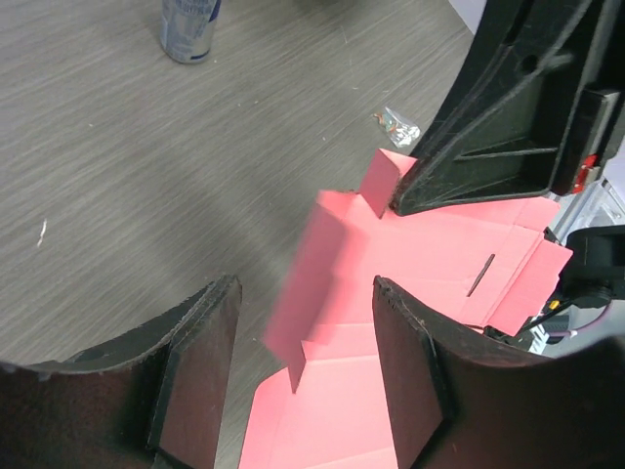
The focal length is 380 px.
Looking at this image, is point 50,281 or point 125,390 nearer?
point 125,390

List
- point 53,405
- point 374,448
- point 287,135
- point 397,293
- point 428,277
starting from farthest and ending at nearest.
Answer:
point 287,135
point 374,448
point 428,277
point 397,293
point 53,405

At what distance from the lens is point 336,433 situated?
231mm

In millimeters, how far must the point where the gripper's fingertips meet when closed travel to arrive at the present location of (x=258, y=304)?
256

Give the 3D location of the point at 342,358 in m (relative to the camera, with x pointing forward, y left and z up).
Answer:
(0.212, -0.016, -0.067)

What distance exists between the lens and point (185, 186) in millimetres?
391

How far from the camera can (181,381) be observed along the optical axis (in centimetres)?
8.3

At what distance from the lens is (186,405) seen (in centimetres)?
8.6

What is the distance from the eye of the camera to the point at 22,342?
0.311 m

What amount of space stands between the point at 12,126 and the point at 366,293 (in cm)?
35.3

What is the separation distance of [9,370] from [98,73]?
16.72 inches

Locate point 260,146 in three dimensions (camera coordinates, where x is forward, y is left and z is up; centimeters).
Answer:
(43.3, 6.0, 10.2)

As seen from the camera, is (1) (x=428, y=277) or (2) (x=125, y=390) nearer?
(2) (x=125, y=390)

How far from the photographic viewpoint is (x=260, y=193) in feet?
1.383

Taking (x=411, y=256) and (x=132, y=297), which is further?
(x=132, y=297)

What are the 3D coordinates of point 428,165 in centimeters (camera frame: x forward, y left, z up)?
(17.3, -5.2, 3.2)

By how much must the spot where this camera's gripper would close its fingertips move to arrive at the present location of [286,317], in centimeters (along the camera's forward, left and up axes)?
(2.8, 0.9, -1.9)

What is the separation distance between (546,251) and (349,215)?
157 millimetres

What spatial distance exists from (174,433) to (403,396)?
57mm

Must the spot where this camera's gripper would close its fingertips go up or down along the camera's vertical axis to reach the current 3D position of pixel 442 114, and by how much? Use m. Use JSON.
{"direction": "up", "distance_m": 0.075}

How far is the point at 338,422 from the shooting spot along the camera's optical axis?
0.747 feet

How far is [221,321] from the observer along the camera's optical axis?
0.121m

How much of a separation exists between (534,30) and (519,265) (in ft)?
0.481

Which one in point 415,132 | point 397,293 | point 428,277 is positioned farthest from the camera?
point 415,132

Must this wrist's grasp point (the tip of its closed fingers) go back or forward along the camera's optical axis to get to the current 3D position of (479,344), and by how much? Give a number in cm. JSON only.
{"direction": "back", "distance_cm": 7.1}

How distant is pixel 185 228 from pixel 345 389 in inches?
9.37

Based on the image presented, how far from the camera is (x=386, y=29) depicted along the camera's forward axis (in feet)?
1.810
